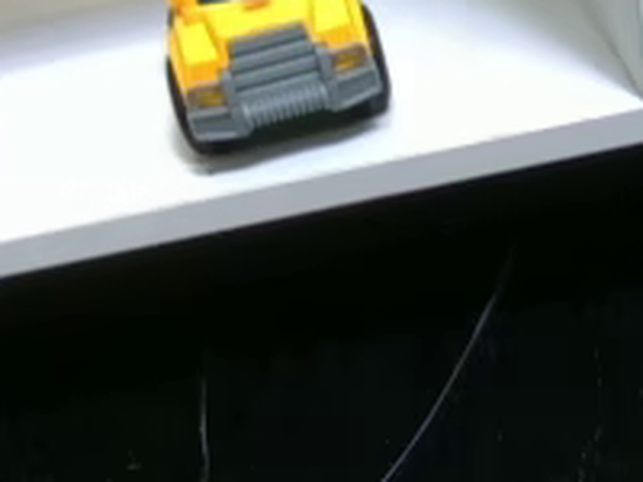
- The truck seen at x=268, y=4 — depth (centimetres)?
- approximately 29.0cm
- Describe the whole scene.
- A yellow toy truck with a grey front grille and bumper sits on a white shelf-like surface, partly cut off by the top of the photo. Below the surface's edge is a dark, nearly black area with thin pale streaks like marble veins. The image is tilted and a little blurry.
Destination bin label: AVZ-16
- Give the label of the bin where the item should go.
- AVZ-16
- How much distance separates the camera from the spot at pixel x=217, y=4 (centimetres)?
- approximately 29.5cm
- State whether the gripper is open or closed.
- The gripper isn't visible in this photo, so I can't tell whether it is open or closed.
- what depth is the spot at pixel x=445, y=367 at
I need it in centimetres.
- approximately 36.7cm
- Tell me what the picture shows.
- The picture shows the front of a yellow and grey toy truck on a white surface above a dark area with pale veins.
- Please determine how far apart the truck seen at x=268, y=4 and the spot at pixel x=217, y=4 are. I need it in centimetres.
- approximately 1.5cm
